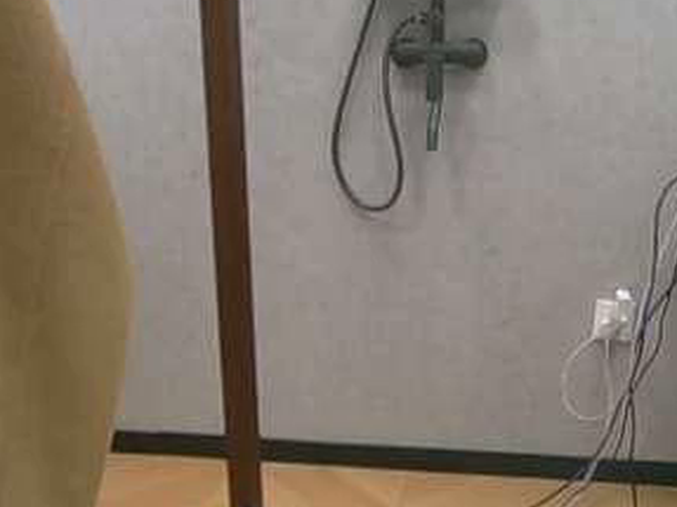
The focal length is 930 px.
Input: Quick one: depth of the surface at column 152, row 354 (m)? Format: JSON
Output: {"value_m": 2.18}
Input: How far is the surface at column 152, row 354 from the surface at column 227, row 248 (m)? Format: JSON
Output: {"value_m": 0.99}
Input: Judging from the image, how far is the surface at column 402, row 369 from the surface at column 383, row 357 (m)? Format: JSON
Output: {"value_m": 0.05}
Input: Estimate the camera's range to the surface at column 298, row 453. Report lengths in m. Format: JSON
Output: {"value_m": 2.16}
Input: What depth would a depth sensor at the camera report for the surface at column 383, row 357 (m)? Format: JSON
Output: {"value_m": 2.07}
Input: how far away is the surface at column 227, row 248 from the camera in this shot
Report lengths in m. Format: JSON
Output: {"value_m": 1.26}
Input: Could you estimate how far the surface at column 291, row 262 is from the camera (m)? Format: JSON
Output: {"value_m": 2.06}
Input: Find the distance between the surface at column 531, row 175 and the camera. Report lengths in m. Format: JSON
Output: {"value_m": 1.92}
